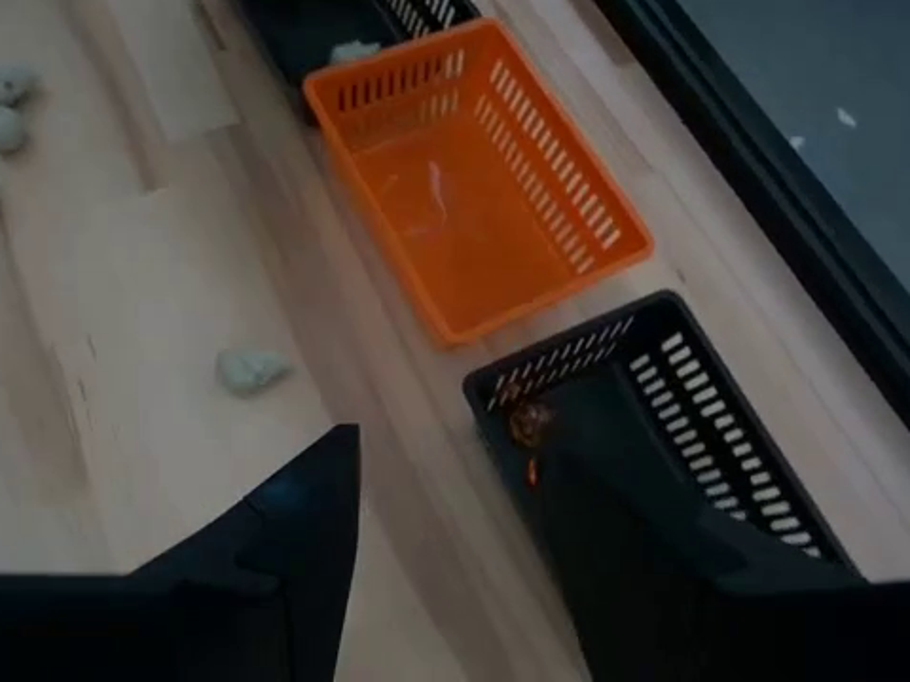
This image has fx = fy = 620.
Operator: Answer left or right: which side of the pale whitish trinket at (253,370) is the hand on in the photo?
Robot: right
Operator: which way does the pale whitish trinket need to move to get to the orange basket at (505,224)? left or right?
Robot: right
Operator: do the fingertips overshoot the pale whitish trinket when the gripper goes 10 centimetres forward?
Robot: no
